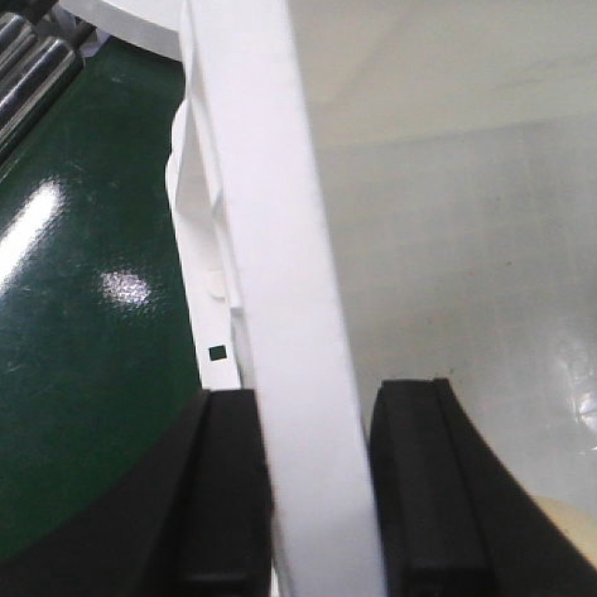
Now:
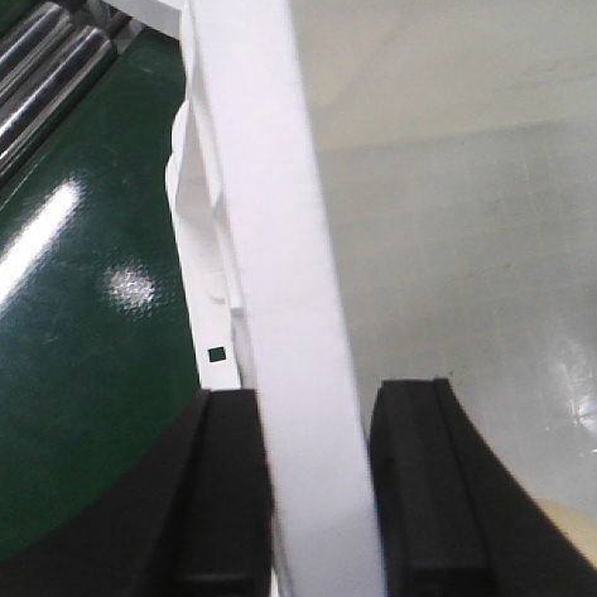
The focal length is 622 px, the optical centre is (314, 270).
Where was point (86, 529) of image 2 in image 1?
on the gripper
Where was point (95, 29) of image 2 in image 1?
[57, 40]
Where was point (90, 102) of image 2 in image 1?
[54, 116]
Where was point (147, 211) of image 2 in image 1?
[115, 229]
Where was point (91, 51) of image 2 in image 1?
[54, 63]
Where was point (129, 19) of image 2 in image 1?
[93, 29]
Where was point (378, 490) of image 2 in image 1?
on the gripper
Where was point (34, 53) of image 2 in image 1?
out of view
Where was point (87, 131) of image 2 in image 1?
[51, 147]
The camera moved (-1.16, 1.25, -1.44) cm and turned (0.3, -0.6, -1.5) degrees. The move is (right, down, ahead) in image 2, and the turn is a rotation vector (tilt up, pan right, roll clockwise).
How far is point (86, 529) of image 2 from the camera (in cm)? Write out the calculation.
Same point in image 1: it moves with the camera, so can't triangulate
Depth by eye ≈ 7.0 cm
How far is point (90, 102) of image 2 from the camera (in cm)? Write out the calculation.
Same point in image 1: (54, 116)
Lens distortion: small
With the camera's turn undone = (54, 116) rotated by (-0.3, 0.6, 1.5) degrees = (66, 113)
Shift in x = 66 - 90 = -24 px
Pixels from centre = 66 - 314 = -248 px
Depth = (focal length · move right - pixels from centre · move ahead) / shift = (622 · (-1.16) - (-248) · (-1.44)) / (-24) = (-721.52 - 357.12) / (-24) = -1078.64 / (-24) = 44.9 cm
